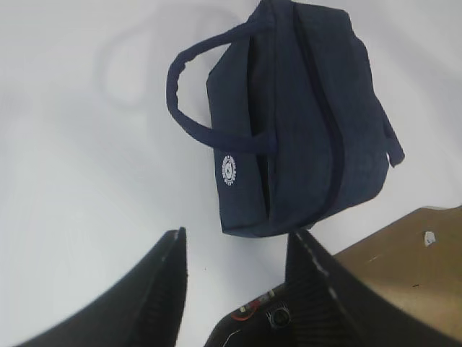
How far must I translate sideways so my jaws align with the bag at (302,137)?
Right: 5 cm.
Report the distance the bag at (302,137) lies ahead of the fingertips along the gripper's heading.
~18 cm.
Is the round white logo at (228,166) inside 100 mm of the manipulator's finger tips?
No.
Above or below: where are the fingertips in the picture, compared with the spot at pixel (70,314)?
Above.
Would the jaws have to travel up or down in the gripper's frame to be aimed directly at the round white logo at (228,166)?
Down.
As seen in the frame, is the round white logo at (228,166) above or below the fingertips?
Above.
